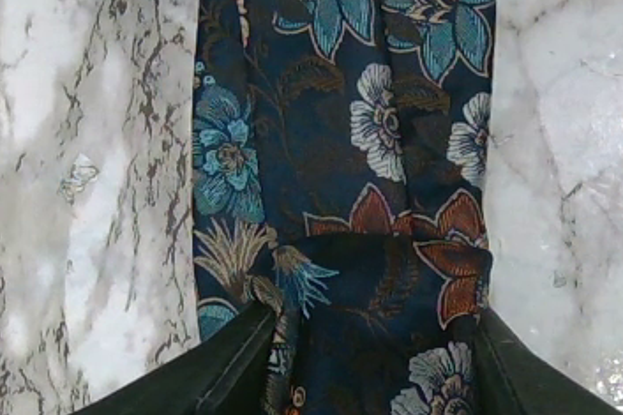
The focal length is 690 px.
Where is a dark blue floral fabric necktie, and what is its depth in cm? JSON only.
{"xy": [346, 57], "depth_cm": 15.1}
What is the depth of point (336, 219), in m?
0.149
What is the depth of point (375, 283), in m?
0.123
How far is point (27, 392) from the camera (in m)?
0.161
